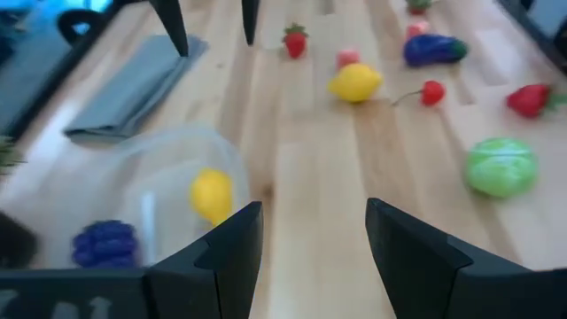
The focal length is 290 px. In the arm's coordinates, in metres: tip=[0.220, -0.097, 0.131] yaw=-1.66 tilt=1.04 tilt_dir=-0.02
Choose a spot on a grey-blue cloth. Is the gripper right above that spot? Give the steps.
Grey-blue cloth: at (127, 100)
Going straight down, the gripper lands at: (322, 306)
Gap right in the image ~ -0.248 m
Gap up in the image ~ 0.264 m
Image right, in the arm's axes = (cos(yaw), sin(yaw)) = (cos(-1.66), sin(-1.66)) = (-0.089, -0.996)
Image up, in the arm's axes = (-sin(yaw), cos(yaw)) = (0.996, -0.089)
Move = gap right * image right + gap up * image up = -0.248 * (-0.089, -0.996) + 0.264 * (0.996, -0.089) = (0.285, 0.224) m
New position = tip + move = (0.220, -0.097) + (0.285, 0.224) = (0.505, 0.127) m
Distance to move = sqrt(0.285**2 + 0.224**2) = 0.362 m
Lined up (within 0.02 m)? 0.362 >= 0.02, so no
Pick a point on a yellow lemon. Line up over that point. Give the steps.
Yellow lemon: at (357, 81)
Going straight down, the gripper lands at: (322, 306)
Gap right in the image ~ 0.058 m
Gap up in the image ~ 0.222 m
Image right, in the arm's axes = (cos(yaw), sin(yaw)) = (cos(-1.66), sin(-1.66)) = (-0.089, -0.996)
Image up, in the arm's axes = (-sin(yaw), cos(yaw)) = (0.996, -0.089)
Move = gap right * image right + gap up * image up = 0.058 * (-0.089, -0.996) + 0.222 * (0.996, -0.089) = (0.216, -0.078) m
New position = tip + move = (0.220, -0.097) + (0.216, -0.078) = (0.436, -0.175) m
Distance to move = sqrt(0.216**2 + (-0.078)**2) = 0.230 m
Lined up before moving (within 0.02 m)? 0.230 >= 0.02, so no
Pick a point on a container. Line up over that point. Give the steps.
Container: at (133, 190)
Going straight down, the gripper lands at: (322, 306)
Gap right in the image ~ -0.207 m
Gap up in the image ~ 0.129 m
Image right, in the arm's axes = (cos(yaw), sin(yaw)) = (cos(-1.66), sin(-1.66)) = (-0.089, -0.996)
Image up, in the arm's axes = (-sin(yaw), cos(yaw)) = (0.996, -0.089)
Move = gap right * image right + gap up * image up = -0.207 * (-0.089, -0.996) + 0.129 * (0.996, -0.089) = (0.147, 0.195) m
New position = tip + move = (0.220, -0.097) + (0.147, 0.195) = (0.367, 0.098) m
Distance to move = sqrt(0.147**2 + 0.195**2) = 0.244 m
Lined up before moving (within 0.02 m)? 0.244 >= 0.02, so no
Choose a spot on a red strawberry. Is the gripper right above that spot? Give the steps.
Red strawberry: at (296, 35)
Going straight down, the gripper lands at: (322, 306)
Gap right in the image ~ -0.008 m
Gap up in the image ~ 0.350 m
Image right, in the arm's axes = (cos(yaw), sin(yaw)) = (cos(-1.66), sin(-1.66)) = (-0.089, -0.996)
Image up, in the arm's axes = (-sin(yaw), cos(yaw)) = (0.996, -0.089)
Move = gap right * image right + gap up * image up = -0.008 * (-0.089, -0.996) + 0.350 * (0.996, -0.089) = (0.349, -0.023) m
New position = tip + move = (0.220, -0.097) + (0.349, -0.023) = (0.569, -0.120) m
Distance to move = sqrt(0.349**2 + (-0.023)**2) = 0.350 m
Lined up (within 0.02 m)? 0.350 >= 0.02, so no
